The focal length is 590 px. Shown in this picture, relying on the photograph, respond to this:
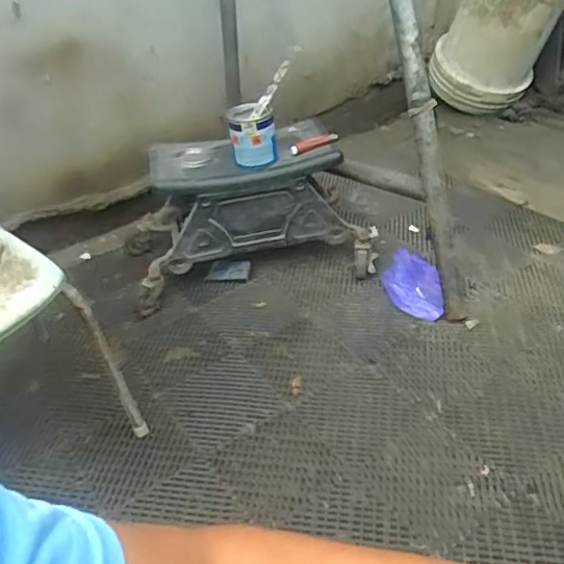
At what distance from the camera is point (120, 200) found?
1.905m

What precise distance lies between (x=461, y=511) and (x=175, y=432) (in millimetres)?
551

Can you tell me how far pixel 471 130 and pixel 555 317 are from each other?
1.056 metres

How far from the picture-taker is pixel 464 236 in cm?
171.9

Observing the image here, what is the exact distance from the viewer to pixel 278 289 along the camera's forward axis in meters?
1.506

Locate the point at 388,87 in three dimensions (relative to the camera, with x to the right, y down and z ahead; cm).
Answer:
(44.2, -80.3, 242.7)

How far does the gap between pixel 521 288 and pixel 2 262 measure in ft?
3.743

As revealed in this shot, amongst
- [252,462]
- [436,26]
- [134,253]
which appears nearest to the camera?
[252,462]

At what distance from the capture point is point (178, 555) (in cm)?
34.0

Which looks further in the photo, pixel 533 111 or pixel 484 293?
pixel 533 111

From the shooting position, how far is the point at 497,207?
174.4 cm

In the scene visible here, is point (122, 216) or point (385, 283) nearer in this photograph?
point (385, 283)

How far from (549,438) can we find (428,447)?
0.226m

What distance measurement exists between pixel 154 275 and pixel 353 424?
1.951 ft

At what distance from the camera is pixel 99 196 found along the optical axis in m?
1.864

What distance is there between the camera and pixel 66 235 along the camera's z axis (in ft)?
6.097

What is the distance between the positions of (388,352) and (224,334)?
38.4 cm

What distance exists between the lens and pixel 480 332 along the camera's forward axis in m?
1.321

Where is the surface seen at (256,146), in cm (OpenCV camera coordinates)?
(-5.8, -31.0, 133.8)

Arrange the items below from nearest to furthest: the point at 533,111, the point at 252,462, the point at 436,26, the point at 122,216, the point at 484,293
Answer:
the point at 252,462 < the point at 484,293 < the point at 122,216 < the point at 533,111 < the point at 436,26

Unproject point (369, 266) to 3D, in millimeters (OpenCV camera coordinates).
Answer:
(227, -39, 1512)

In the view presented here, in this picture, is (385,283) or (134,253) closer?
(385,283)

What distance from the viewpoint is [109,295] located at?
4.897ft
